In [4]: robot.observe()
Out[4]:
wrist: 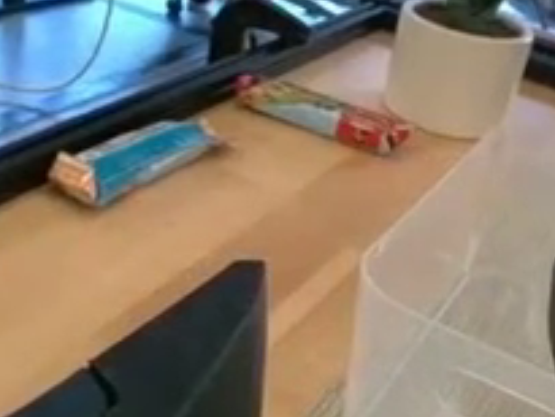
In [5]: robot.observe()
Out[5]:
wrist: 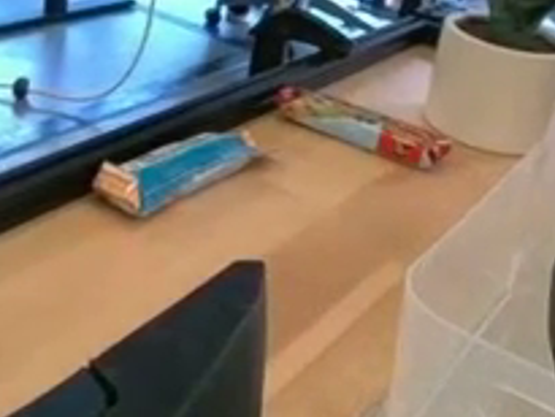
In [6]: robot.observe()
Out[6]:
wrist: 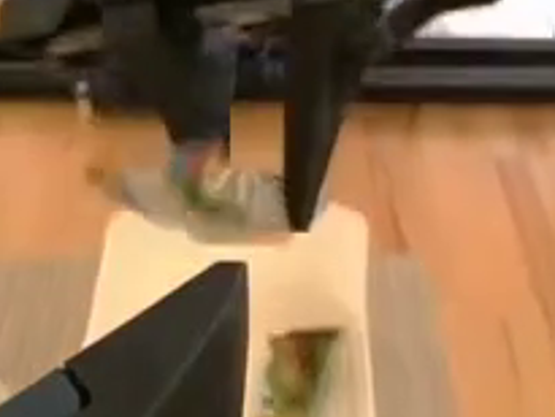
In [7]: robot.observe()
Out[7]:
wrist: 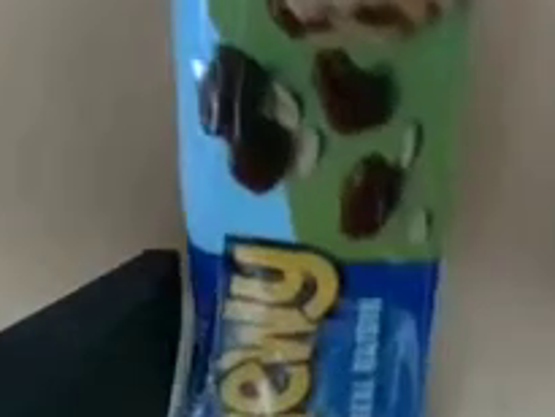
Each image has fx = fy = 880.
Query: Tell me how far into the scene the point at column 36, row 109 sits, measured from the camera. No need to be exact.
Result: Approximately 10 cm
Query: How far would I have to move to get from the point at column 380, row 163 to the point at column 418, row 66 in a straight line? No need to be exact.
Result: Approximately 1 cm
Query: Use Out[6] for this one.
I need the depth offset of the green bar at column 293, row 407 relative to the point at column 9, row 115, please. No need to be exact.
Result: Approximately -22 cm
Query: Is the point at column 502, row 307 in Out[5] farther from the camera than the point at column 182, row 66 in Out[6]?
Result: Yes
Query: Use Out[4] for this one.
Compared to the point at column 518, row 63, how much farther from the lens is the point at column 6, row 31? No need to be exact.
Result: Approximately 238 cm
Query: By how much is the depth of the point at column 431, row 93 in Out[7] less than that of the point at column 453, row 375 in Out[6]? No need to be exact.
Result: 43 cm
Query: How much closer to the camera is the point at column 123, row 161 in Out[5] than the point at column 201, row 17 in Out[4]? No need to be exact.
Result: 279 cm
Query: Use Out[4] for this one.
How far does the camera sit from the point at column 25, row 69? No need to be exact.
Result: Approximately 275 cm
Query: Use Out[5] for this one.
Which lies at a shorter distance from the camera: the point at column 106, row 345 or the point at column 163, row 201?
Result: The point at column 106, row 345
